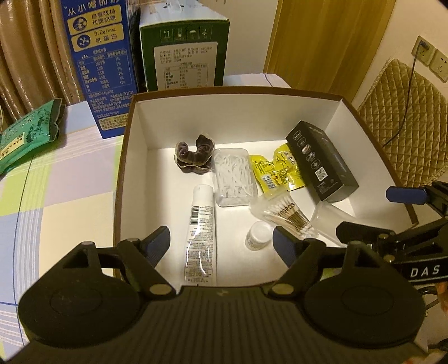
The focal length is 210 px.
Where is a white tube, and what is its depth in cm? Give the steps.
Pixel: (201, 232)
Edges: (187, 235), (215, 235)
Size in the image = 215 - 187 = 28 px
Real size ~ 3.6 cm
Depth = focal length * real size / size in the image = 210 * 3.6 / 28 = 27.0 cm
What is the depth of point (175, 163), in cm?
33.3
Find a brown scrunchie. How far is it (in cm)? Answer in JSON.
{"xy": [193, 155], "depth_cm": 30.2}
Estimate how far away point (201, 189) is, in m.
0.278
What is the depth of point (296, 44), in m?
0.466
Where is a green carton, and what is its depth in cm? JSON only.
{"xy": [184, 53], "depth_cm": 26.0}
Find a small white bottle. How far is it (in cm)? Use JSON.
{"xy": [258, 234], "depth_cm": 23.4}
